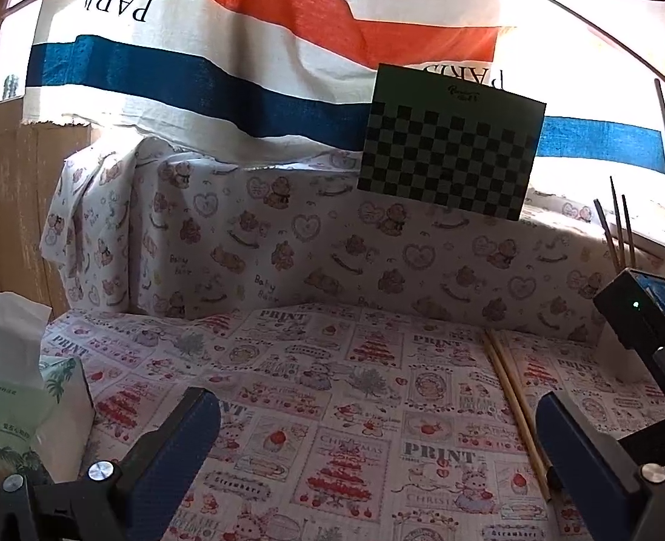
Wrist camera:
Does the surface at <470, 73> sit beyond the 36 inches mark from the camera? No.
How far off is the surface at <110, 315> from whoever took this picture? (in inches) 14.3 inches.
Could you estimate how far the surface at <561, 216> is from the camera? (in inches) 17.2 inches.
Please report the distance between the lens and the surface at <471, 143>. (in inches) 13.1 inches.
